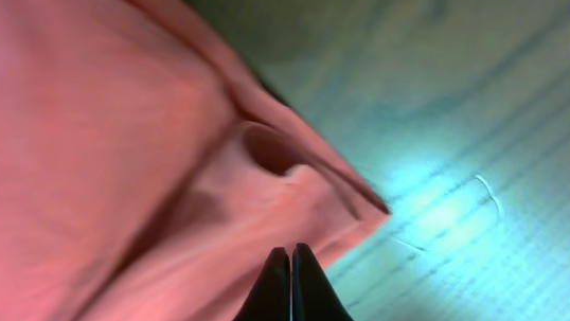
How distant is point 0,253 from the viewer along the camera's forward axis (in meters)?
0.200

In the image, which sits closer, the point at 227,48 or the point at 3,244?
the point at 227,48

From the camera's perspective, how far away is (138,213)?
0.187 metres

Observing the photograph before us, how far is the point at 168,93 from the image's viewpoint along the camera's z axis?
163 millimetres

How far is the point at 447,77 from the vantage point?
155mm

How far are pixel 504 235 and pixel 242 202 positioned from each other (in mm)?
141

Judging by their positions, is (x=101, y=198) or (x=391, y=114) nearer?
(x=391, y=114)

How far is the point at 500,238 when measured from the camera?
0.603 ft

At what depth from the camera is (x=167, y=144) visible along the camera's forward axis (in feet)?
0.565

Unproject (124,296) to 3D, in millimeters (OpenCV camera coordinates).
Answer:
(-94, 79, 204)

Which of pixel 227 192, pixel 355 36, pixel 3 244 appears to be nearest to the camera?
pixel 355 36

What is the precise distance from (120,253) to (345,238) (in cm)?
12.6

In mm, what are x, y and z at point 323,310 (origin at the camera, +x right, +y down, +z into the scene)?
(7, 28, 64)

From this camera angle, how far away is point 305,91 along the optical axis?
0.161m

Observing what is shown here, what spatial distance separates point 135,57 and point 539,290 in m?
0.249

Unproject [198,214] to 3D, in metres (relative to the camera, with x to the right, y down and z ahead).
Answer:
(-0.045, 0.028, 0.179)

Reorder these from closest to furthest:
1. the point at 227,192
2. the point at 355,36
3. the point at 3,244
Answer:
the point at 355,36
the point at 227,192
the point at 3,244

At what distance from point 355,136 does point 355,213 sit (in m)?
0.041

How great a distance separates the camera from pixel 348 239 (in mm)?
184

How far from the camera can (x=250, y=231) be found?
0.182 meters

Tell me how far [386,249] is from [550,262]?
9.0 cm

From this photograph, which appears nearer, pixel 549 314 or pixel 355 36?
pixel 355 36

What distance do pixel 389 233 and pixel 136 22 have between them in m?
0.163
